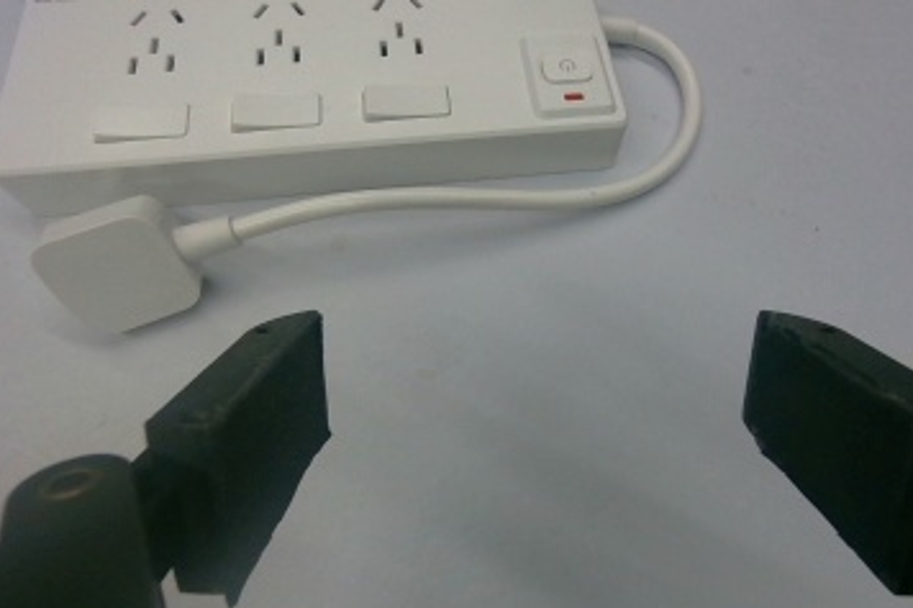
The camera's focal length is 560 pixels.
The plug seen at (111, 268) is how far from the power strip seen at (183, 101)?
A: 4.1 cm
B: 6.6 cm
B: 6.6 cm
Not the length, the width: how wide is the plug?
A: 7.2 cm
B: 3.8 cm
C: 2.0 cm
B: 3.8 cm
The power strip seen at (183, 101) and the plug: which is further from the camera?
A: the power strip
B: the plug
A: the power strip
